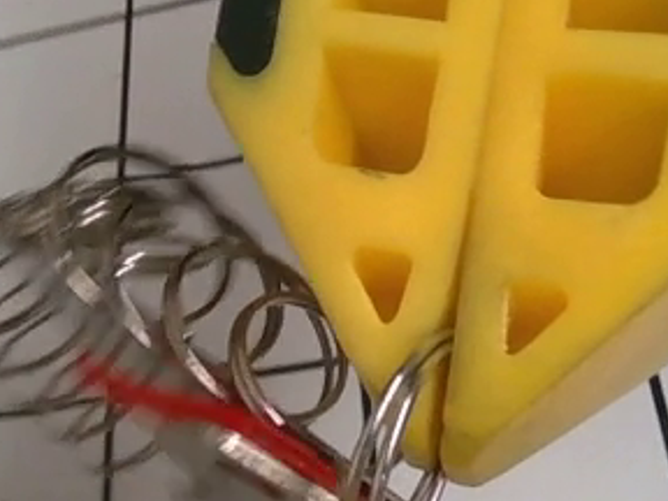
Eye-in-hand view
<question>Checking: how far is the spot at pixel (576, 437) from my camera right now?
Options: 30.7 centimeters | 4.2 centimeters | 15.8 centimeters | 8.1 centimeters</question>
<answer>30.7 centimeters</answer>
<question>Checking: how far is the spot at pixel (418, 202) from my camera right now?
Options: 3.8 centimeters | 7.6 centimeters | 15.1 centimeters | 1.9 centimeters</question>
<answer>7.6 centimeters</answer>
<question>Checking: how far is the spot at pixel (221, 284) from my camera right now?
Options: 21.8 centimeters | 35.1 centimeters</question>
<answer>35.1 centimeters</answer>
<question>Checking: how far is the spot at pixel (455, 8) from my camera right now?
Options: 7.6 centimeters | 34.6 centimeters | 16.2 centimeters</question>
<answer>7.6 centimeters</answer>
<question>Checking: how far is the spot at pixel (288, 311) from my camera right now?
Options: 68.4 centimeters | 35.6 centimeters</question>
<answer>35.6 centimeters</answer>
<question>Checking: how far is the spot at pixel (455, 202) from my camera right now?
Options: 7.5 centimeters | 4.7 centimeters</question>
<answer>7.5 centimeters</answer>
